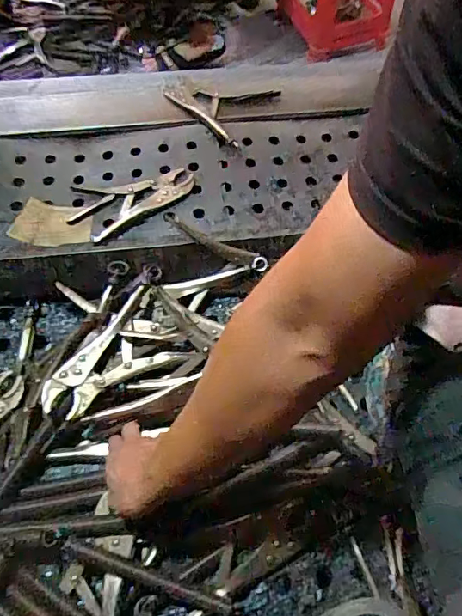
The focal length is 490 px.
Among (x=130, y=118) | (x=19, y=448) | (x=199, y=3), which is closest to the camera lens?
(x=19, y=448)

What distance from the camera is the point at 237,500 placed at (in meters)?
0.62

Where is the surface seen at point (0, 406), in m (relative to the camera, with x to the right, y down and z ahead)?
(-0.302, 0.129, 0.656)

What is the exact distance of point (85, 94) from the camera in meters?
0.94

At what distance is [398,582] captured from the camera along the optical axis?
1.910ft

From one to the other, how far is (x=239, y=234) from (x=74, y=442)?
0.38 metres

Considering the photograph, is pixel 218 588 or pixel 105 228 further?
pixel 105 228

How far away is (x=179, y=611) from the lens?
0.58 meters

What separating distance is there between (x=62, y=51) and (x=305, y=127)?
2.901ft

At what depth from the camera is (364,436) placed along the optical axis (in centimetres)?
64.6

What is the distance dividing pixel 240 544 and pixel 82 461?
226 mm

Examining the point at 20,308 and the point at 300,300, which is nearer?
the point at 300,300

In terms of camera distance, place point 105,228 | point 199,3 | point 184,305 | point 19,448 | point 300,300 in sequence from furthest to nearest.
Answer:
point 199,3 → point 105,228 → point 184,305 → point 19,448 → point 300,300

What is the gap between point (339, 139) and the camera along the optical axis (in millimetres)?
883

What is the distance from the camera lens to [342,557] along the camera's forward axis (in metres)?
0.60

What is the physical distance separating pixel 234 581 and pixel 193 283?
387 mm

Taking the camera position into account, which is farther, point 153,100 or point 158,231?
point 153,100

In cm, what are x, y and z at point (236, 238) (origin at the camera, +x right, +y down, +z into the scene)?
(0.8, -10.8, 74.6)

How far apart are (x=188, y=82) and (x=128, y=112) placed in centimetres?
13.1

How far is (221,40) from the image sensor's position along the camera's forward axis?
1342mm

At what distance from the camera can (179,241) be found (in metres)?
0.74

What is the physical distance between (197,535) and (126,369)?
222 millimetres

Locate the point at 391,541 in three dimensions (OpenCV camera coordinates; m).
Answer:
(0.196, 0.285, 0.602)
